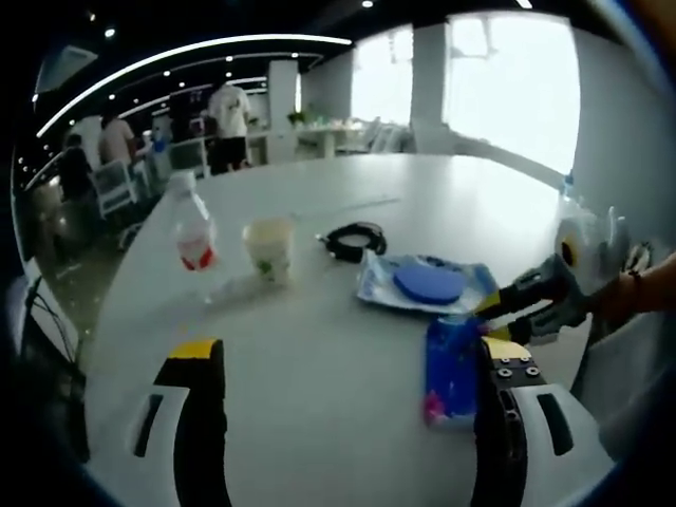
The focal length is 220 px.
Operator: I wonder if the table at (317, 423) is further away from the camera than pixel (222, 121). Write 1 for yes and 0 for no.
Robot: 0
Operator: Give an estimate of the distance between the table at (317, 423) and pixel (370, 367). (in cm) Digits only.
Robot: 7.9
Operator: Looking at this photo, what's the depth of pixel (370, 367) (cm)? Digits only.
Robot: 20.4
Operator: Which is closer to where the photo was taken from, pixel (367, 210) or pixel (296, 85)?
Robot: pixel (367, 210)
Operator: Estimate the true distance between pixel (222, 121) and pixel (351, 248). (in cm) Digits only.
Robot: 248.3
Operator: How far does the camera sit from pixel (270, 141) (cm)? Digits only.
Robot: 264.4
